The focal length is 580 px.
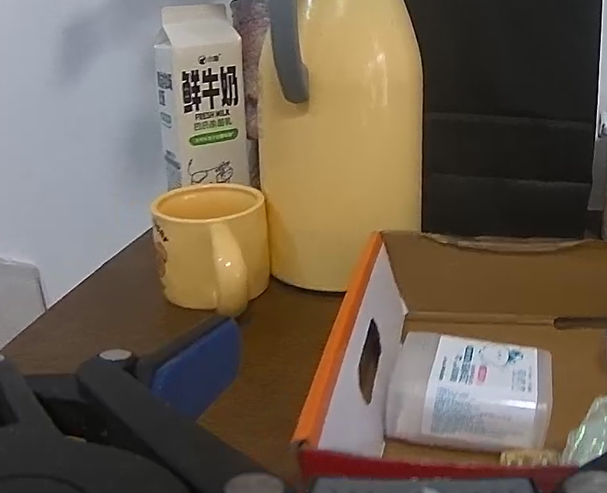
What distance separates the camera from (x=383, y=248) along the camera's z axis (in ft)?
1.321

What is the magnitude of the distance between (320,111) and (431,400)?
0.774 ft

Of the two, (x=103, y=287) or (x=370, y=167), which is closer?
(x=370, y=167)

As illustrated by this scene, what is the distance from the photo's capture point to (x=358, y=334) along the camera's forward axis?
12.06 inches

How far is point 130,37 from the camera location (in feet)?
2.376

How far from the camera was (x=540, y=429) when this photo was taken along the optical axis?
26.0cm

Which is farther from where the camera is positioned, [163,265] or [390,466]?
[163,265]

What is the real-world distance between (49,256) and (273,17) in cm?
68.9

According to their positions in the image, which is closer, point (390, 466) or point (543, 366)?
point (390, 466)

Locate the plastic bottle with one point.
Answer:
(469, 387)

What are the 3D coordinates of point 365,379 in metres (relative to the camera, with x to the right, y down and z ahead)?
(0.030, 0.070, 0.298)

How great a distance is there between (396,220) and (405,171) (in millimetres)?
41

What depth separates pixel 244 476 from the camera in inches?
2.82

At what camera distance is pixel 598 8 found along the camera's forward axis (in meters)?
0.452

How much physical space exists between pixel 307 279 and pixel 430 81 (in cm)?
23.2

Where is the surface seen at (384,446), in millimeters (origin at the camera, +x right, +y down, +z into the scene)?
(40, 109, 300)

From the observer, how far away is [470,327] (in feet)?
1.334

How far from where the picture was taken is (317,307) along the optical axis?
18.04 inches
